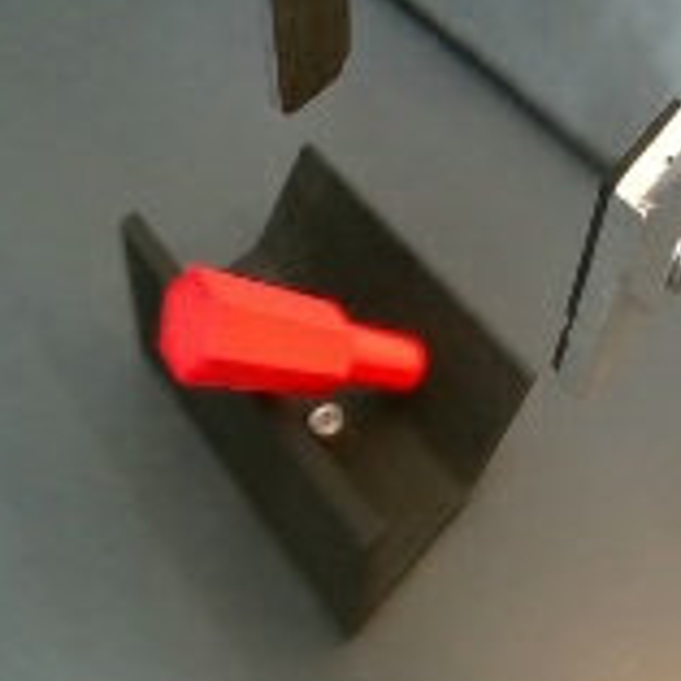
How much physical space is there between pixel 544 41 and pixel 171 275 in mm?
248

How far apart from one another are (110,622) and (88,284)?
11.1 cm

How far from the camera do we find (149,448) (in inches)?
9.67

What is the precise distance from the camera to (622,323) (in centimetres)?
11.3

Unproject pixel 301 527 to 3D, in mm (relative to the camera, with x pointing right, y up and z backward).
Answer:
(-12, -43, -209)

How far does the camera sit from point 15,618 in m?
0.212

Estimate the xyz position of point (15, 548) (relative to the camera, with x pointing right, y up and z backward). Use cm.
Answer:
(-10.3, -5.0, -22.3)

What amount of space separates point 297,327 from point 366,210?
0.275ft

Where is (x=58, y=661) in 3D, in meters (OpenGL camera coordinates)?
(-0.083, -0.071, -0.207)

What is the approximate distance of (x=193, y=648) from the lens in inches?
8.35

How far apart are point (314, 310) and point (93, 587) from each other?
0.097 meters

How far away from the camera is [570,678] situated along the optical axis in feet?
0.708

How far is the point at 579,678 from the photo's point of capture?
216mm

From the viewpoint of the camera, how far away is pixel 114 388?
0.845 ft

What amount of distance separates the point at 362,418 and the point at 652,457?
0.388 feet

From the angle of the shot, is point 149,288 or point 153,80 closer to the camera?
point 149,288

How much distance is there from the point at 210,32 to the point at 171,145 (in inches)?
3.11

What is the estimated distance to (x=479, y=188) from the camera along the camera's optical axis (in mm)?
337

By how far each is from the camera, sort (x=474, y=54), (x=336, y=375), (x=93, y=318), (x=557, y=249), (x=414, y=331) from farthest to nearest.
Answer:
(x=474, y=54) > (x=557, y=249) > (x=93, y=318) > (x=414, y=331) > (x=336, y=375)

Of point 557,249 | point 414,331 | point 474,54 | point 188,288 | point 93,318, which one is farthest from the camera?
point 474,54

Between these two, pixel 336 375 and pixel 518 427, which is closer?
pixel 336 375

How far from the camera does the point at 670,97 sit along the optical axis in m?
0.335
